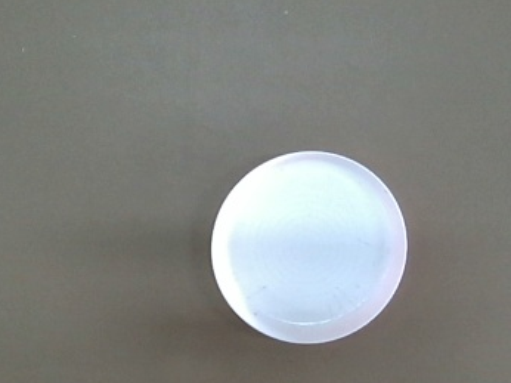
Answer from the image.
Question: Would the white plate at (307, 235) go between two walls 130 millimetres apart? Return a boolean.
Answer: False

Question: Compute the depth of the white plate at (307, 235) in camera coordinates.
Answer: Roughly 55.3 centimetres from the viewpoint.

